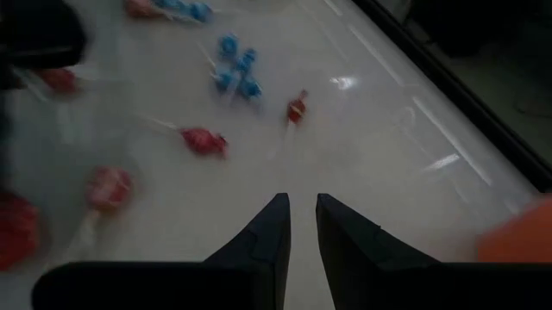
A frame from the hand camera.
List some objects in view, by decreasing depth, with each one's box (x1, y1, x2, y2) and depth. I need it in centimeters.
- blue wrapped candy: [219, 34, 238, 59], 31.3 cm
- blue wrapped candy: [235, 48, 256, 74], 29.9 cm
- blue wrapped candy: [213, 67, 237, 91], 28.4 cm
- blue wrapped candy: [238, 76, 261, 100], 28.3 cm
- orange object: [287, 90, 308, 123], 28.0 cm
- red lollipop: [179, 127, 227, 156], 24.0 cm
- orange object: [478, 198, 552, 263], 20.6 cm
- orange object: [86, 167, 132, 211], 19.5 cm
- red lollipop: [59, 166, 132, 264], 19.5 cm
- orange object: [0, 192, 39, 271], 17.0 cm

